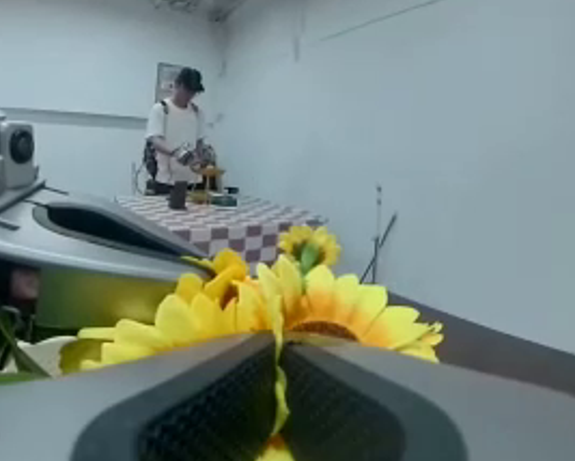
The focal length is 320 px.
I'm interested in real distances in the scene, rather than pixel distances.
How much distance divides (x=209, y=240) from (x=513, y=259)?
1445 millimetres

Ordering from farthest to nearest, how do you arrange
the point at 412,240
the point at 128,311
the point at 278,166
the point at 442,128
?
the point at 278,166 → the point at 412,240 → the point at 442,128 → the point at 128,311

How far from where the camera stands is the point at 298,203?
282.3cm

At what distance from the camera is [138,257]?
14.2cm

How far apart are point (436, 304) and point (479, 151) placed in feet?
2.976

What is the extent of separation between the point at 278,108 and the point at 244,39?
119.7 centimetres

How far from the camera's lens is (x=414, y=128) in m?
1.809

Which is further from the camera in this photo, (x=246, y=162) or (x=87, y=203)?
(x=246, y=162)

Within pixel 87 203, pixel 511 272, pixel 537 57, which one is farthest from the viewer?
pixel 511 272

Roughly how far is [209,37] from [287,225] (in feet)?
11.030

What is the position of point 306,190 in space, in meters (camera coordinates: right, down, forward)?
(0.163, -0.328, 2.697)

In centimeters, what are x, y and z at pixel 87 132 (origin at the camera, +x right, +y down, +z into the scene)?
(-231.0, -105.5, 325.0)

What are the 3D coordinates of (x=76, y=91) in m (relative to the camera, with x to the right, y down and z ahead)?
(-2.391, -1.481, 3.031)

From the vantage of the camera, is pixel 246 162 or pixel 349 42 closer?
pixel 349 42

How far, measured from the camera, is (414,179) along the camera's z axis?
6.121ft

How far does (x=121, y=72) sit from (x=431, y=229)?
11.821ft

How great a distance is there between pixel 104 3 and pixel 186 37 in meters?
1.083

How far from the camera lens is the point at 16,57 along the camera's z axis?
2563 millimetres

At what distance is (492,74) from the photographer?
4.508 feet

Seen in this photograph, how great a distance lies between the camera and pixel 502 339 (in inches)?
21.65

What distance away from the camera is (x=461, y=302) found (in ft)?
5.647

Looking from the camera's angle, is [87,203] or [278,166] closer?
[87,203]

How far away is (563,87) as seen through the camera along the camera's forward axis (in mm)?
1118
